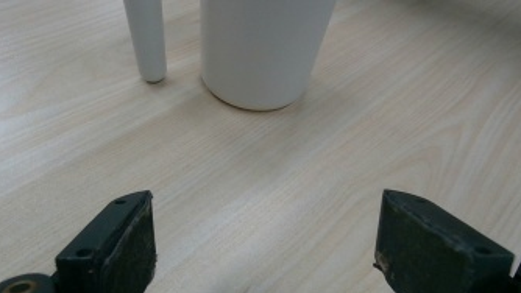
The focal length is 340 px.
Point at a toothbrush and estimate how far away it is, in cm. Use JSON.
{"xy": [145, 38], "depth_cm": 18.7}
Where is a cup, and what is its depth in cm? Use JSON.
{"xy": [264, 47], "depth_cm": 17.4}
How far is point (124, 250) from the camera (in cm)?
7.5
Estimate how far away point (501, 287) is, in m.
0.07
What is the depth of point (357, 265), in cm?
15.5
